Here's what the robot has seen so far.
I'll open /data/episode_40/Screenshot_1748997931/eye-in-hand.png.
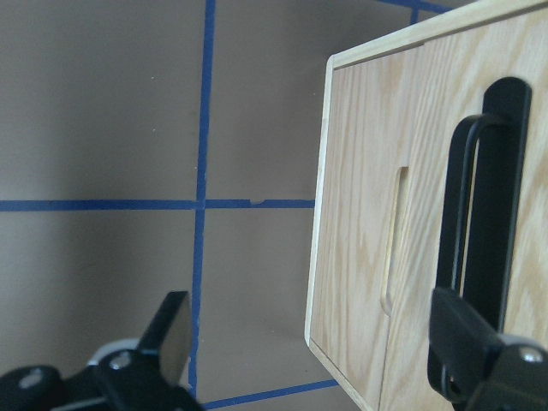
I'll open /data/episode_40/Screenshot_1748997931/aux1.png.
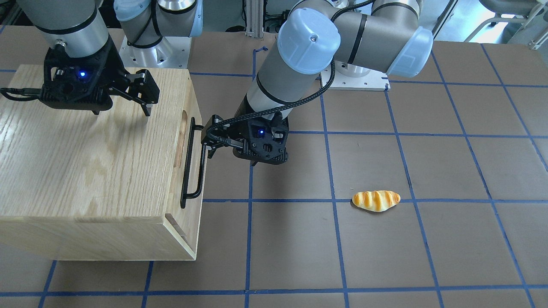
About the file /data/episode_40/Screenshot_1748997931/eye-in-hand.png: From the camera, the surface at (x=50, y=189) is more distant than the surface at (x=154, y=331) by 10 in.
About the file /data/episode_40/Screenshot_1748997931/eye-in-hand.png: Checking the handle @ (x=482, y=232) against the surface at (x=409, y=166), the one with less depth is the handle @ (x=482, y=232).
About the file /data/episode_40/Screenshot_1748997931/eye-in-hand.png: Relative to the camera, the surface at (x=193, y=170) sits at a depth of 16 in.
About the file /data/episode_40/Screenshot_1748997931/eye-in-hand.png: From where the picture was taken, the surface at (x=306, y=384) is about 20 in away.
